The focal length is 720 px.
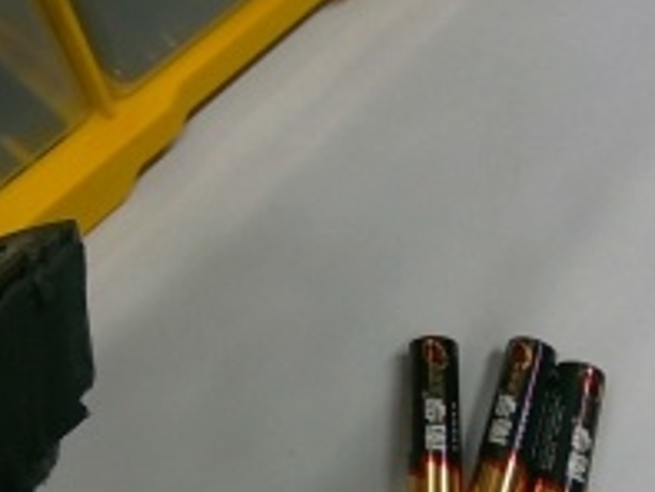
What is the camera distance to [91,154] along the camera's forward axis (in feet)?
0.719

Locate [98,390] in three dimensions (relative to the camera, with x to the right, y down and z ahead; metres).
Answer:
(-0.065, 0.041, 0.209)

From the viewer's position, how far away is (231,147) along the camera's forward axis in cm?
24.9

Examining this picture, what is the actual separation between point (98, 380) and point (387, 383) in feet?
0.272

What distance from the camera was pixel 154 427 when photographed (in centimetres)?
20.4

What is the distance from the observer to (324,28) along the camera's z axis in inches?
10.80

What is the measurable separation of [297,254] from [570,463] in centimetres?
10.0

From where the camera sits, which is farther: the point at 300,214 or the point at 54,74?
the point at 300,214

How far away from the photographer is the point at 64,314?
84 millimetres

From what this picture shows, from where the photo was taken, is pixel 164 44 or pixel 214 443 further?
pixel 164 44

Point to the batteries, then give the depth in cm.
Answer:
(507,437), 18.6 cm

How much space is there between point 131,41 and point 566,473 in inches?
6.71

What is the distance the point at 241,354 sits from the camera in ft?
0.700

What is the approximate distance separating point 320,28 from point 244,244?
0.317 feet

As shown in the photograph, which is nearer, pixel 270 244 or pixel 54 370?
pixel 54 370

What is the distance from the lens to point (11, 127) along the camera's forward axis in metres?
0.202

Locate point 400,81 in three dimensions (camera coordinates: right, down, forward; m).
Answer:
(0.027, -0.060, 0.261)

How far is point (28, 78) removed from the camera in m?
0.196
